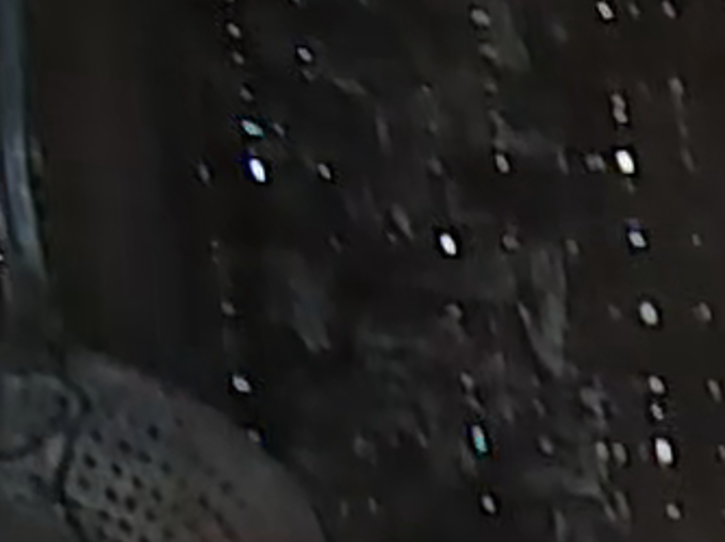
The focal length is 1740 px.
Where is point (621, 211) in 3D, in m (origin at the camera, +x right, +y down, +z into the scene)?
(0.119, -0.027, 0.795)

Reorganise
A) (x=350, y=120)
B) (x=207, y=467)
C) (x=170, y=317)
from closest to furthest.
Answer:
(x=207, y=467), (x=170, y=317), (x=350, y=120)

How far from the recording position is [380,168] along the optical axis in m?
0.84

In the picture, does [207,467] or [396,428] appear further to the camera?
[396,428]

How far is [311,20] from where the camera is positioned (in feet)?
2.71

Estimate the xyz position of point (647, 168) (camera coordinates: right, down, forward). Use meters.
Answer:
(0.130, -0.047, 0.786)

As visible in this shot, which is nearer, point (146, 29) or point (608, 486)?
point (146, 29)

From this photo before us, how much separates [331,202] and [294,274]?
45 mm

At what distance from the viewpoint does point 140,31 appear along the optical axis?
756 mm

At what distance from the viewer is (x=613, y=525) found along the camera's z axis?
33.31 inches

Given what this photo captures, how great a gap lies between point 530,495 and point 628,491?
49 millimetres

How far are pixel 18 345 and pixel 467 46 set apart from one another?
255 millimetres

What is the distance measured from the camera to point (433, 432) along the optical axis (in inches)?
34.34

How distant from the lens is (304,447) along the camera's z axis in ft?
2.97

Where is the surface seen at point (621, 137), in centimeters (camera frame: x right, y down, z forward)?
(11.8, -6.1, 78.6)

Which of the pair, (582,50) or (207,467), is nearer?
(207,467)

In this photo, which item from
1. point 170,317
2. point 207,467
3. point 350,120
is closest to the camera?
point 207,467

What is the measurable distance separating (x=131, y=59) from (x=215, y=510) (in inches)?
7.78

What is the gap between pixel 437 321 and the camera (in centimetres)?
85.4

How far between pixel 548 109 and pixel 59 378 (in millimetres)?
258

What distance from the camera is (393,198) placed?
0.84 m

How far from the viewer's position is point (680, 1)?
2.501ft

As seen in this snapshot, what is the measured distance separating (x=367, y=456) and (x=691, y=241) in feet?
0.68
